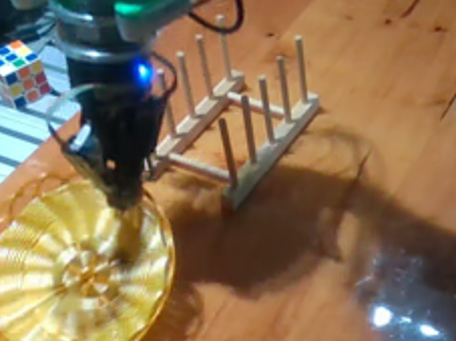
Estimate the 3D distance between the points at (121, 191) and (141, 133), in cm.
6.3
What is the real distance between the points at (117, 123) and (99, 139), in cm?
2.2
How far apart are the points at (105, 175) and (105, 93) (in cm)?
8.7
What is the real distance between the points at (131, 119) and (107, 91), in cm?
6.5
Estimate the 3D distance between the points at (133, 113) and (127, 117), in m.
0.007
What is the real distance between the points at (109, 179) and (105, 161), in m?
0.028
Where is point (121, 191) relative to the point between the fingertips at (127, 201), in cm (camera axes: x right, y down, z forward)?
0.0, -0.8, -2.7
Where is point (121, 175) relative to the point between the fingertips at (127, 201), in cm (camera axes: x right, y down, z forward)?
0.4, -2.2, -4.5
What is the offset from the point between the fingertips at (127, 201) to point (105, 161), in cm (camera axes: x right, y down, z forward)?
-1.2, -3.6, -4.2
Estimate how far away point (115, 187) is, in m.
0.904
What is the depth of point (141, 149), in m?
0.911
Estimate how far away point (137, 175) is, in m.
0.924
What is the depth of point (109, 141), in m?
0.863
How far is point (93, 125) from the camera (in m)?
0.839
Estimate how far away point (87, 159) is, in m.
0.841
